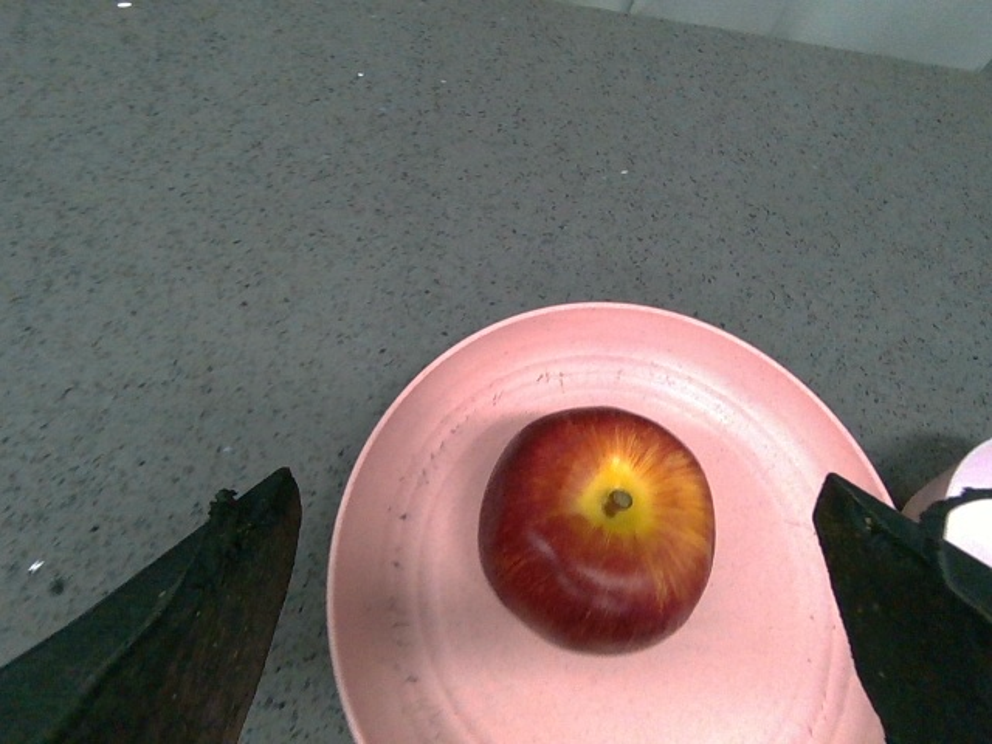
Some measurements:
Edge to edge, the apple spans 71 mm.
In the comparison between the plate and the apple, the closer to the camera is the apple.
